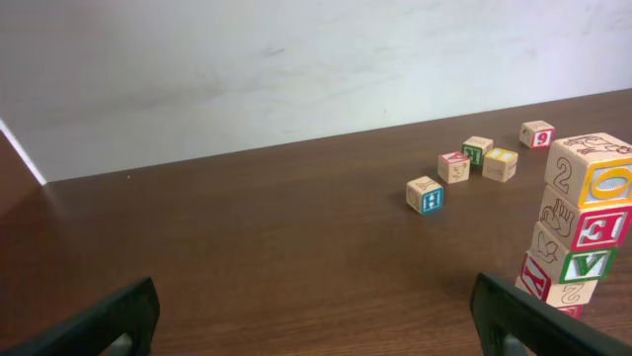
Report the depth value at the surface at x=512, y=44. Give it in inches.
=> 21.9
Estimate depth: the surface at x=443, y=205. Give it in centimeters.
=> 39.2
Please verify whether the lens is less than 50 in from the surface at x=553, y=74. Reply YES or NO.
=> YES.
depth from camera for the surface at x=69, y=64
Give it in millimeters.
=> 545
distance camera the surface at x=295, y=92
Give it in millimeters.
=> 585
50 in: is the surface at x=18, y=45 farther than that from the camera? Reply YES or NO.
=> NO.
